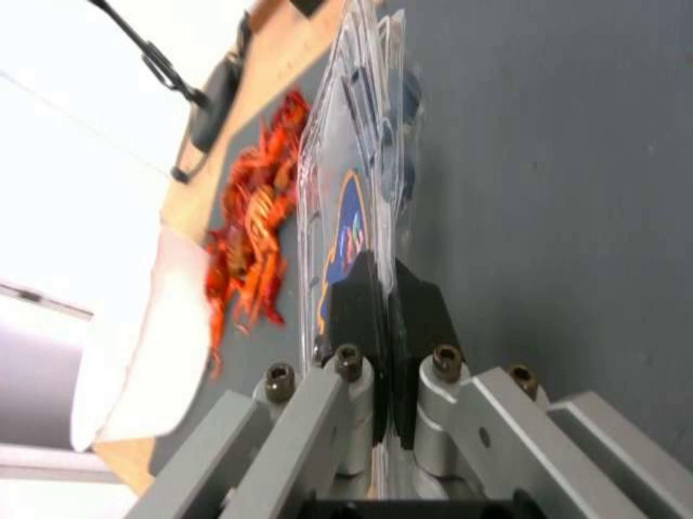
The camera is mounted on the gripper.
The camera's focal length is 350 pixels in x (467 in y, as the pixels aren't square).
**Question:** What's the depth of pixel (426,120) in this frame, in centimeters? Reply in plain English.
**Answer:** The distance between the lens and pixel (426,120) is 26.2 cm.

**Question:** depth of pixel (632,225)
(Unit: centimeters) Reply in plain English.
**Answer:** The distance from the camera to pixel (632,225) is 15.2 cm.

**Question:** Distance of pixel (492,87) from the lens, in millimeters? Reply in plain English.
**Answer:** Measured from the camera, pixel (492,87) is 227 mm away.

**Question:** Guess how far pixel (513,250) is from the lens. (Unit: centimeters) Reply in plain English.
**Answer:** From where the picture was taken, pixel (513,250) is about 18.7 cm away.

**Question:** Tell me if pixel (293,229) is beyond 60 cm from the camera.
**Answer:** no

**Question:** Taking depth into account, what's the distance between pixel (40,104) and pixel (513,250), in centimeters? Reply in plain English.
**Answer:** The estimated distance from pixel (513,250) to pixel (40,104) is 120.8 cm.

